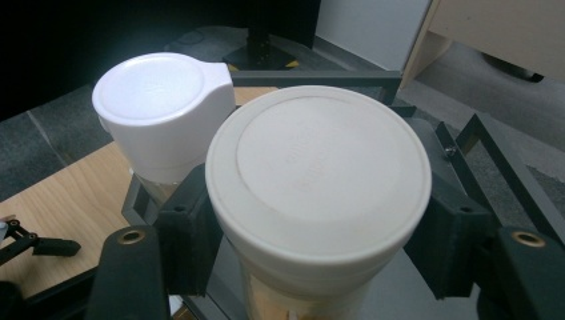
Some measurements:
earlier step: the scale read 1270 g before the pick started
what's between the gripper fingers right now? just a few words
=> a white-topped container
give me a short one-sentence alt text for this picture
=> two containers with round white tops seen from above, one of them between dark gripper fingers.
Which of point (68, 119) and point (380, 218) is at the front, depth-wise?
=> Point (380, 218) is nearer.
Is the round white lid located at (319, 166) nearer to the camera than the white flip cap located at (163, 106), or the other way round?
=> The nearer one is the round white lid.
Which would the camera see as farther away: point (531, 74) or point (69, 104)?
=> I think point (531, 74).
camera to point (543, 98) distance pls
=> The depth is 154 cm.
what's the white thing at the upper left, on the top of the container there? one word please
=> lid
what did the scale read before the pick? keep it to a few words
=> 1270 g
